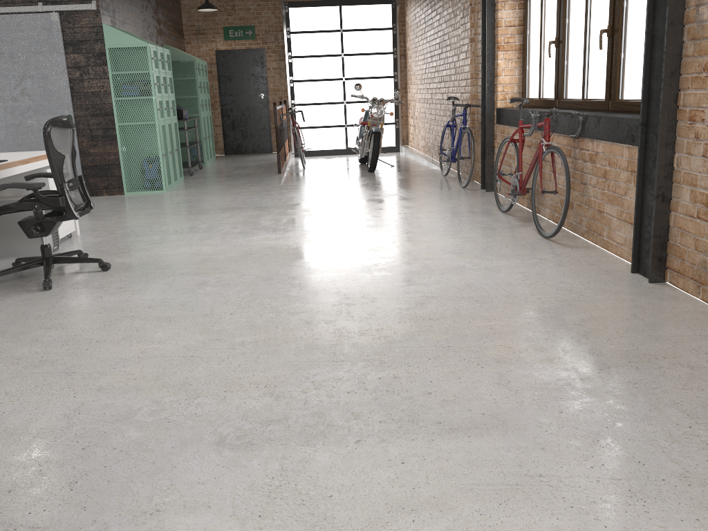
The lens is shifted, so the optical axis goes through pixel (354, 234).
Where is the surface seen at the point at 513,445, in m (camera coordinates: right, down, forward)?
(0.52, 0.69, 1.99)

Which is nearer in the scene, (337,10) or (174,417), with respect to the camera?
(174,417)

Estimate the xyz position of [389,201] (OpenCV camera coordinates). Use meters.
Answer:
(0.38, -0.35, 6.51)

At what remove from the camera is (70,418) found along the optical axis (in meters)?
2.30

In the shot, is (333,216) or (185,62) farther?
(185,62)

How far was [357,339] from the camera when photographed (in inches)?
115

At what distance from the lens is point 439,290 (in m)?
3.56

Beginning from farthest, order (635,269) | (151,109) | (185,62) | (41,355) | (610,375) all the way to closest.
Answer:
(185,62)
(151,109)
(635,269)
(41,355)
(610,375)

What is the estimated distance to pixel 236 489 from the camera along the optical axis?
72.3 inches

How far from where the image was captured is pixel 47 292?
386 cm

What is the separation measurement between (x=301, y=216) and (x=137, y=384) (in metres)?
3.48

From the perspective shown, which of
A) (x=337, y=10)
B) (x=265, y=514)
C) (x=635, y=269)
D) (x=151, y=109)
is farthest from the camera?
(x=337, y=10)

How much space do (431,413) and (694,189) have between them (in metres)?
2.01

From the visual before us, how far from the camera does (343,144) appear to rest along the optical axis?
1291 centimetres

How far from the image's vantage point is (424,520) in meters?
1.67

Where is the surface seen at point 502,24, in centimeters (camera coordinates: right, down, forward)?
(153, -217, 634)

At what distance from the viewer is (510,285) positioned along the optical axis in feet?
11.8

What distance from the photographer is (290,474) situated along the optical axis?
1.89m

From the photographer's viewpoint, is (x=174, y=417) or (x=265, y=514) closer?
(x=265, y=514)

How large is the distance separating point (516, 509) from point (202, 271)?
9.67 feet

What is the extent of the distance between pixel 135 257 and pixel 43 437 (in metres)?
2.59

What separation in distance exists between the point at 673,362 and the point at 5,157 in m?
4.74

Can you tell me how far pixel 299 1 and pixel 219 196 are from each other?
6.44 metres
